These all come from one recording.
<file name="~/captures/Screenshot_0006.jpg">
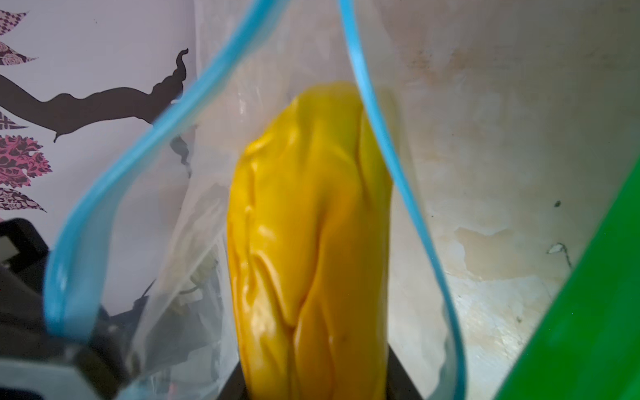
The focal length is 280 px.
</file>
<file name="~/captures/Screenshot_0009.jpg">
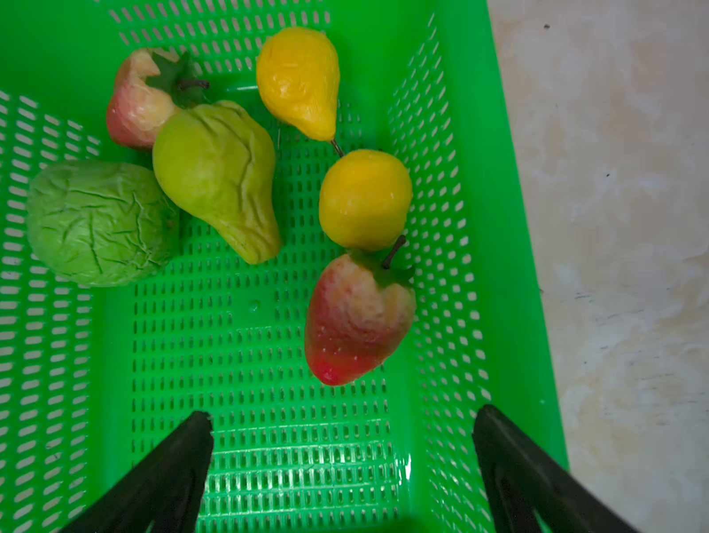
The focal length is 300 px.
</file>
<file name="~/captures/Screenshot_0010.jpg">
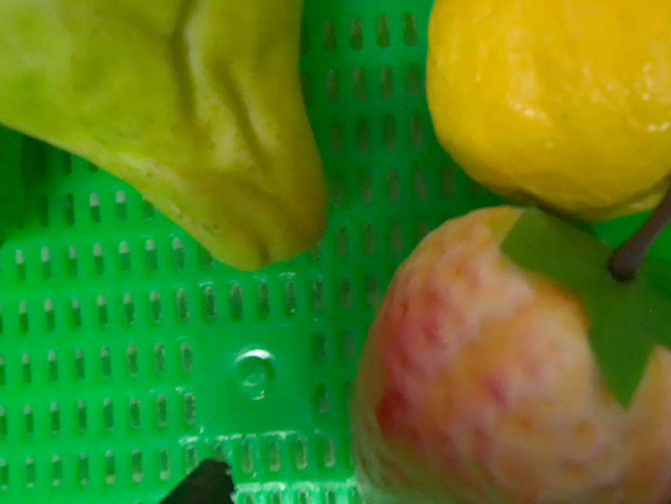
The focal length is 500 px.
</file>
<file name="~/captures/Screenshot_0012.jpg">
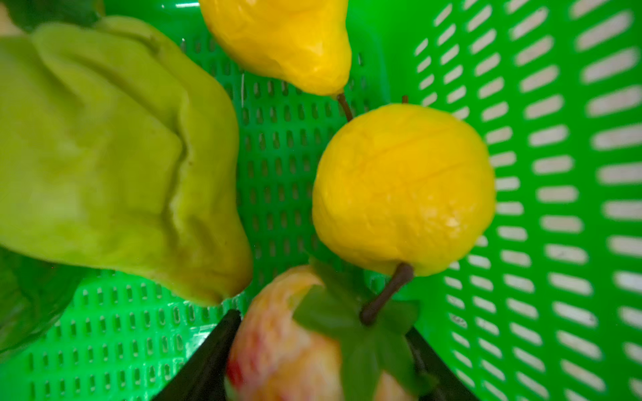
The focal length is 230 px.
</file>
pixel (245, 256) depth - 8.5 cm
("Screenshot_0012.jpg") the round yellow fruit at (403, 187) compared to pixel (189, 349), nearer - the round yellow fruit at (403, 187)
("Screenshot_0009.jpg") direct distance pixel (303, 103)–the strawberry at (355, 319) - 12.1 cm
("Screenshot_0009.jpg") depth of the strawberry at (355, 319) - 15.0 cm
